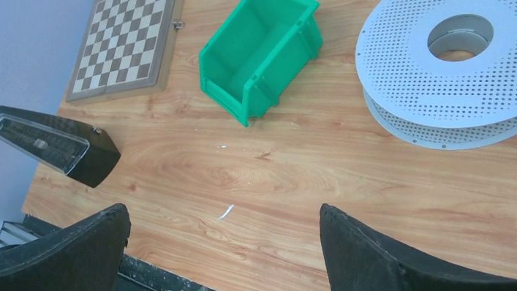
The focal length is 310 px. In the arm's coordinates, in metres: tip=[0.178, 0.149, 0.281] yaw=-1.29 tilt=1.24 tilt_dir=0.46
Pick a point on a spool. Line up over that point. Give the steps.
Spool: pixel (458, 105)
Spot straight below the gripper: (335, 251)
Gap right in the image ~ 0.141 m
Gap up in the image ~ 0.126 m
Image right, in the arm's axes = (cos(yaw), sin(yaw)) = (cos(-1.29), sin(-1.29)) = (0.277, -0.961)
Image up, in the arm's axes = (-sin(yaw), cos(yaw)) = (0.961, 0.277)
Move = gap right * image right + gap up * image up = 0.141 * (0.277, -0.961) + 0.126 * (0.961, 0.277) = (0.160, -0.101) m
New position = tip + move = (0.178, 0.149) + (0.160, -0.101) = (0.338, 0.048) m
Length of the move = sqrt(0.160**2 + (-0.101)**2) = 0.189 m
Already lined up (within 0.02 m)? 0.189 >= 0.02, so no
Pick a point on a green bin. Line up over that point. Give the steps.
Green bin: pixel (262, 45)
Spot straight below the gripper: (335, 251)
Gap right in the image ~ -0.083 m
Gap up in the image ~ 0.334 m
Image right, in the arm's axes = (cos(yaw), sin(yaw)) = (cos(-1.29), sin(-1.29)) = (0.277, -0.961)
Image up, in the arm's axes = (-sin(yaw), cos(yaw)) = (0.961, 0.277)
Move = gap right * image right + gap up * image up = -0.083 * (0.277, -0.961) + 0.334 * (0.961, 0.277) = (0.298, 0.172) m
New position = tip + move = (0.178, 0.149) + (0.298, 0.172) = (0.476, 0.321) m
Length of the move = sqrt(0.298**2 + 0.172**2) = 0.344 m
Already lined up (within 0.02 m)? 0.344 >= 0.02, so no
